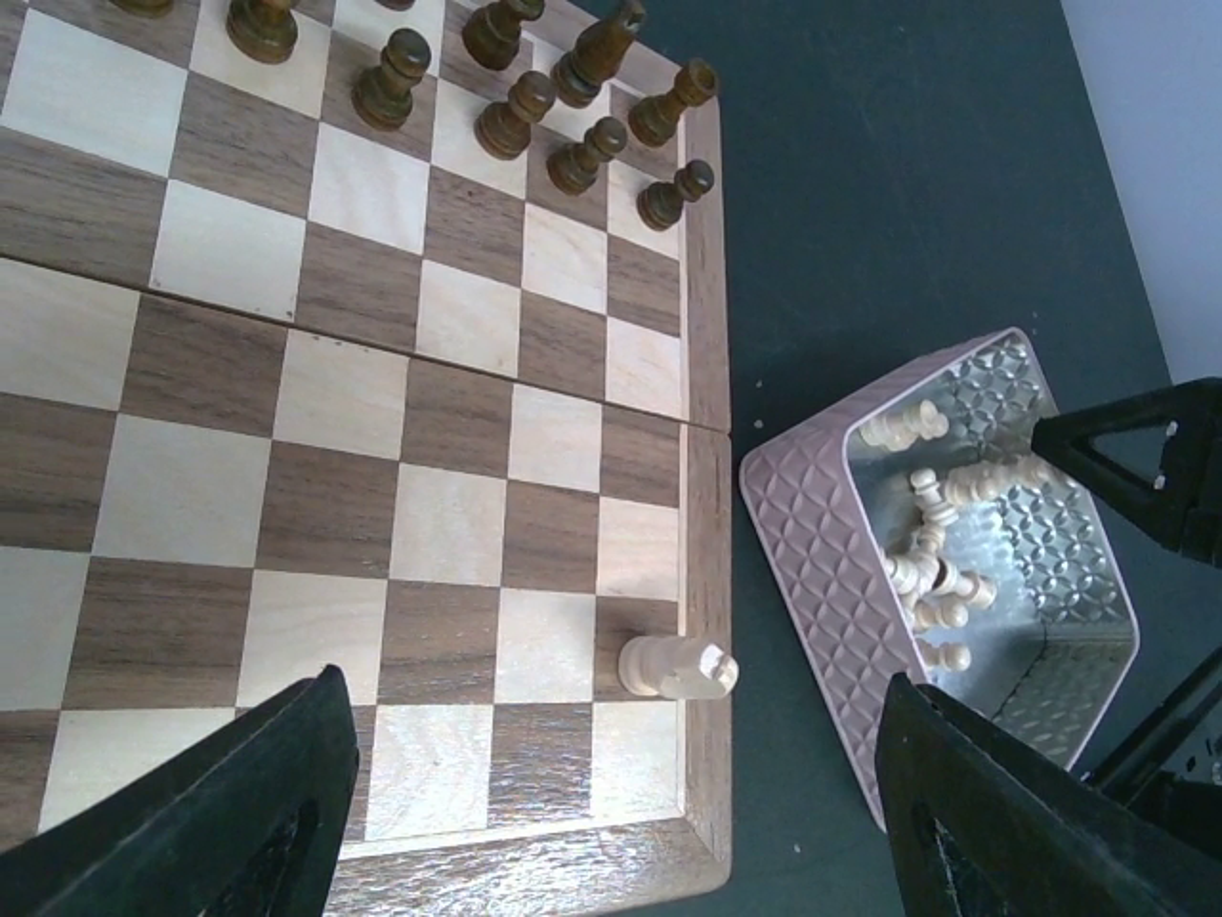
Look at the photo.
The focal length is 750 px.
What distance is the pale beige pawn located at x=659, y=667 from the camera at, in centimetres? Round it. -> Approx. 20 cm.
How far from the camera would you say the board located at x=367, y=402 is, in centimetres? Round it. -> Approx. 19 cm.
